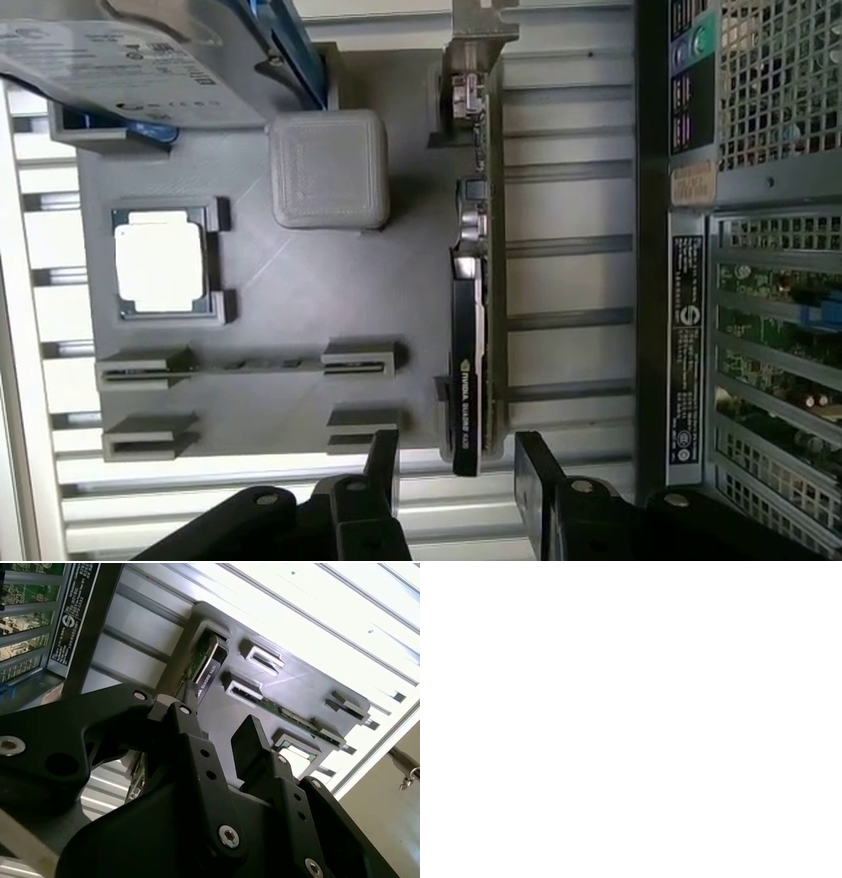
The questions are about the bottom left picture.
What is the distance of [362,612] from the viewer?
0.808 feet

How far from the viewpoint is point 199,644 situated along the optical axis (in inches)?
8.37

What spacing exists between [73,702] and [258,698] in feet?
0.63

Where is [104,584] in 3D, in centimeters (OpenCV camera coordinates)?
(-8.7, -11.3, 21.4)

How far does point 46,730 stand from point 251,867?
0.213 feet

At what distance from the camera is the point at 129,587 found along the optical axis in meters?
0.23

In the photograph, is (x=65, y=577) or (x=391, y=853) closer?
(x=65, y=577)

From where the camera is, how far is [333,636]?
10.04 inches

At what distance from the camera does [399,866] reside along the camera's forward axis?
6.230ft

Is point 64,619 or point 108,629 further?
point 108,629

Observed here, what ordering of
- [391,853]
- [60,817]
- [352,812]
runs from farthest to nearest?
[391,853] > [352,812] > [60,817]

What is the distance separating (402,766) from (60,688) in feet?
1.79

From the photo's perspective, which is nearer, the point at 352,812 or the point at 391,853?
the point at 352,812

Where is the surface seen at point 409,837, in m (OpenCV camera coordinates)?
(1.372, 0.805, 1.760)

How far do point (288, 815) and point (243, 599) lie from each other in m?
0.21

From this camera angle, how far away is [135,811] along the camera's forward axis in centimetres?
6.5

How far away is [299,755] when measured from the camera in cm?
29.5

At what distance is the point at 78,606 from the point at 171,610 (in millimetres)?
79

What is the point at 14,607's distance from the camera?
158 mm

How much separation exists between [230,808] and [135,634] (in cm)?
22.1

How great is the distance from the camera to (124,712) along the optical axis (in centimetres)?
9.6

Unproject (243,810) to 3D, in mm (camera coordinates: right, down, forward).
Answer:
(11, 29, 81)

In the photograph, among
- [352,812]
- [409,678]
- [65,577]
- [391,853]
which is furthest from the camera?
[391,853]
